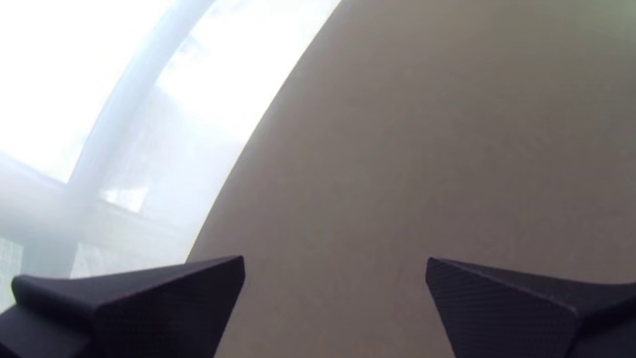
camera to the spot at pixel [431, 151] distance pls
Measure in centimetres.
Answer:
31.8cm
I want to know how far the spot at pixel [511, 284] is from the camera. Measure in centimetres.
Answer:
5.8cm
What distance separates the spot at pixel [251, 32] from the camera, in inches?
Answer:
21.1in
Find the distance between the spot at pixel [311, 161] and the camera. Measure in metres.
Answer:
0.403m
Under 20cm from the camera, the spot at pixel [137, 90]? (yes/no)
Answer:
No
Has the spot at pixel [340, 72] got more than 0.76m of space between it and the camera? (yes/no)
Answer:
No
